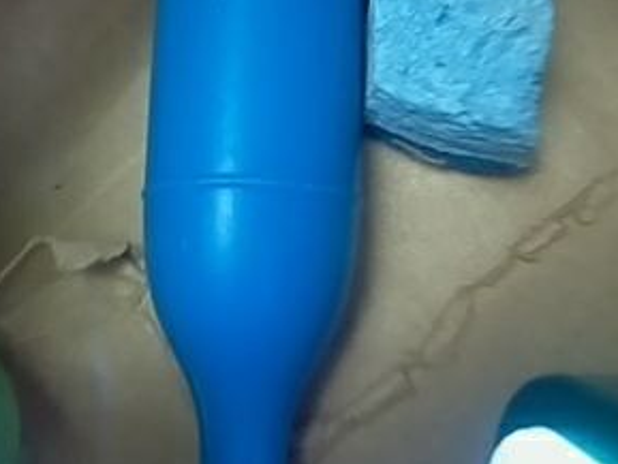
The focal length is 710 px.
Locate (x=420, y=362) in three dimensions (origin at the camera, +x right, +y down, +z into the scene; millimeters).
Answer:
(18, 21, 121)

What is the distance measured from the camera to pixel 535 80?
10.4cm

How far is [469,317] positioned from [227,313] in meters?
0.043

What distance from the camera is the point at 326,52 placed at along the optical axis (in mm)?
106

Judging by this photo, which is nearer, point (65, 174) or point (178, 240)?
point (178, 240)

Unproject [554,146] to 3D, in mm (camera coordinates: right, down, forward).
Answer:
(41, -14, 123)

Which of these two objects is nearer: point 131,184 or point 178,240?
point 178,240

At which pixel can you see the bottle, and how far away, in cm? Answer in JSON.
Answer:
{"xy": [249, 206], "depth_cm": 10.0}

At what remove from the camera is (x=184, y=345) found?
10.3 cm

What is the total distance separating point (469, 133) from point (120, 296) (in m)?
0.065

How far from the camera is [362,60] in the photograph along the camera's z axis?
112mm

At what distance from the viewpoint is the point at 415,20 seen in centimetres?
10.7

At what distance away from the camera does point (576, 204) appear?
0.121 m

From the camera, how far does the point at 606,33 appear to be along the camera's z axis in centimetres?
12.4

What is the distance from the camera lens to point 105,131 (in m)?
0.128

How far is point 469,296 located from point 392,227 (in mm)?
17
